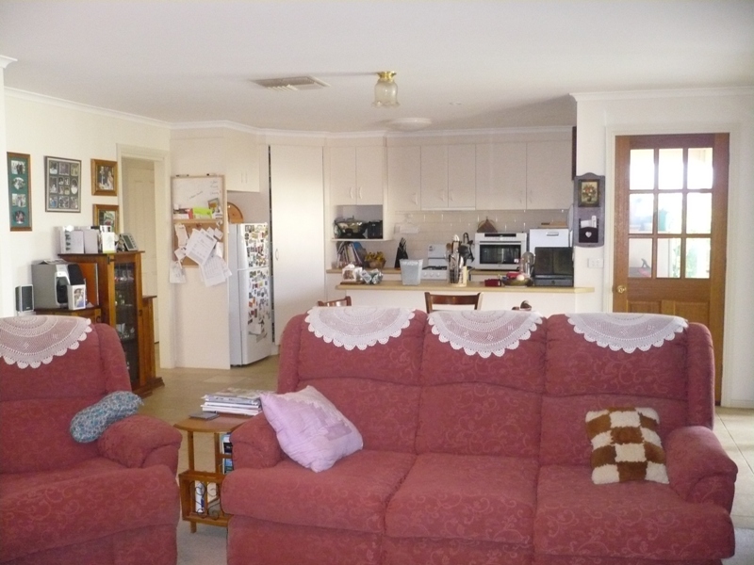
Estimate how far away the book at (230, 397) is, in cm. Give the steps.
Edge pixels: (203, 396), (260, 401)
Physical size ≈ 28.9 cm
Size in the image = √((260 − 203)² + (401 − 396)²) = 57 px
Focal length ≈ 760 px
Depth = focal length × physical size / size in the image = 760 × 28.9 / 57 = 385.3 cm
